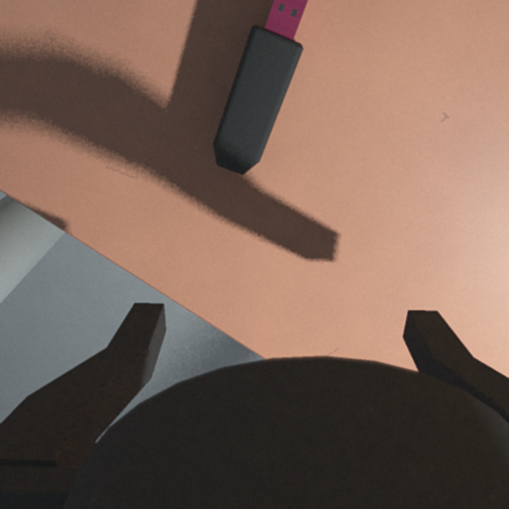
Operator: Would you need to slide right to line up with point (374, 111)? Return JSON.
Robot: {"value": true}
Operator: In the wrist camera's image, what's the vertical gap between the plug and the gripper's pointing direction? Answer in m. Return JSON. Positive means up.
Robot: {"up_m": 0.068}
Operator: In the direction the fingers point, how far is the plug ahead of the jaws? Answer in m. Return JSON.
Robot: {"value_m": 0.011}
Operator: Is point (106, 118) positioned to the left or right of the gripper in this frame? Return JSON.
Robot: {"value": "left"}
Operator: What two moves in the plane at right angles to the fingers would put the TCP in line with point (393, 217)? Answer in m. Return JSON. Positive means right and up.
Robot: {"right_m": 0.036, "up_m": 0.026}
